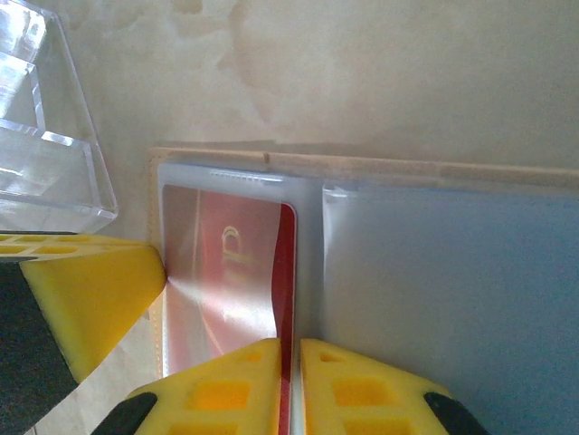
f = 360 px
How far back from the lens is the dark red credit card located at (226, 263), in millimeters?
103 mm
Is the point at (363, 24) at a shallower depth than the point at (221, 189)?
Yes
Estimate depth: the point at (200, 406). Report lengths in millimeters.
66 mm
